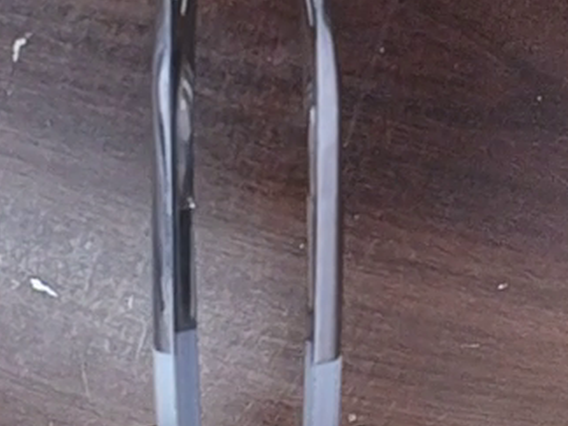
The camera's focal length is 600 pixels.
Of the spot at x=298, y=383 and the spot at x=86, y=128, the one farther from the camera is the spot at x=298, y=383.
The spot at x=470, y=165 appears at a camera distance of 0.16 meters.
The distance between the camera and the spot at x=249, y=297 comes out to 0.17 meters.
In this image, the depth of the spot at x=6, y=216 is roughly 0.16 meters.
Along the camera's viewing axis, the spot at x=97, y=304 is 0.16 meters out.
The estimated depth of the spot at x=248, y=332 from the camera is 0.17 meters.
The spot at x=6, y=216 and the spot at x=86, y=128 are 0.04 meters apart.
